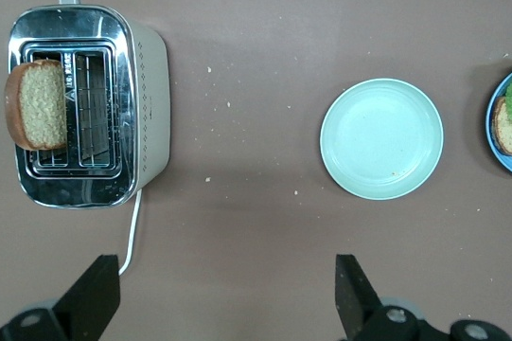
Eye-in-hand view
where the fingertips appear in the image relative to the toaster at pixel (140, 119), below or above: below
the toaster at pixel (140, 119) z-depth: 18 inches
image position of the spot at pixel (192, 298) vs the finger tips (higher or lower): lower
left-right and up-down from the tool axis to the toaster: 5 inches left, then 2 inches up
